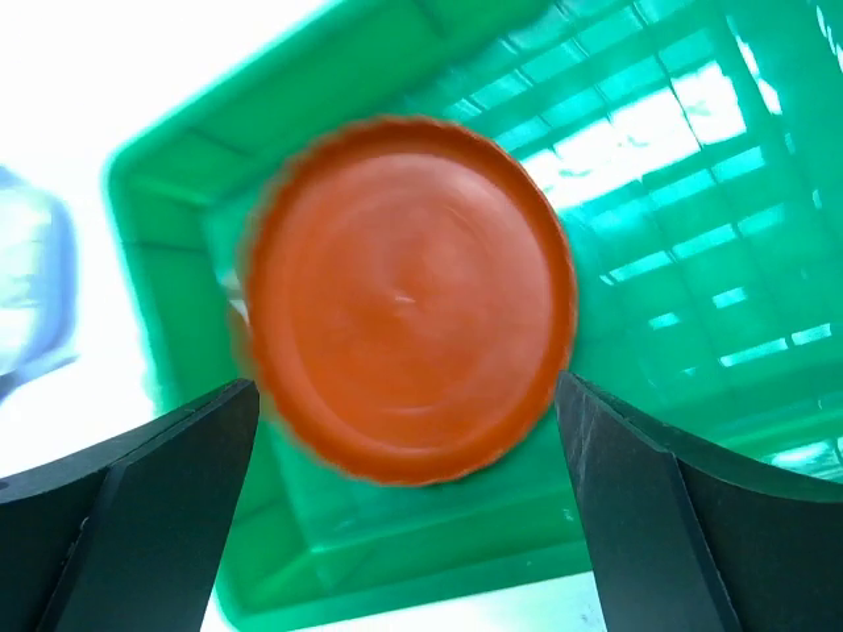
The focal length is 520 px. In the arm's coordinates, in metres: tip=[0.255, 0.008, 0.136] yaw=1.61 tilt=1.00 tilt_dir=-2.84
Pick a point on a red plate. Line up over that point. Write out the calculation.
Red plate: pixel (411, 283)
Where the gripper would land: (494, 374)
Gap right in the image: about -0.039 m
Gap up in the image: about 0.045 m
Image right, in the arm's axes = (cos(yaw), sin(yaw)) = (cos(1.61), sin(1.61)) = (-0.039, 0.999)
Image up, in the arm's axes = (-sin(yaw), cos(yaw)) = (-0.999, -0.039)
Move = gap right * image right + gap up * image up = -0.039 * (-0.039, 0.999) + 0.045 * (-0.999, -0.039) = (-0.043, -0.041) m
Goal = tip + move = (0.255, 0.008) + (-0.043, -0.041) = (0.212, -0.033) m
Distance to move = sqrt((-0.043)^2 + (-0.041)^2) = 0.059 m
Lined up to begin with (within 0.02 m)? 0.059 >= 0.02, so no
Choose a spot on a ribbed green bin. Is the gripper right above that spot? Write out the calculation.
Ribbed green bin: pixel (675, 124)
Where the gripper would land: (494, 374)
Gap right in the image: about 0.081 m
Gap up in the image: about 0.106 m
Image right, in the arm's axes = (cos(yaw), sin(yaw)) = (cos(1.61), sin(1.61)) = (-0.039, 0.999)
Image up, in the arm's axes = (-sin(yaw), cos(yaw)) = (-0.999, -0.039)
Move = gap right * image right + gap up * image up = 0.081 * (-0.039, 0.999) + 0.106 * (-0.999, -0.039) = (-0.109, 0.077) m
Goal = tip + move = (0.255, 0.008) + (-0.109, 0.077) = (0.146, 0.085) m
Distance to move = sqrt((-0.109)^2 + 0.077^2) = 0.133 m
Lined up (within 0.02 m)? 0.133 >= 0.02, so no
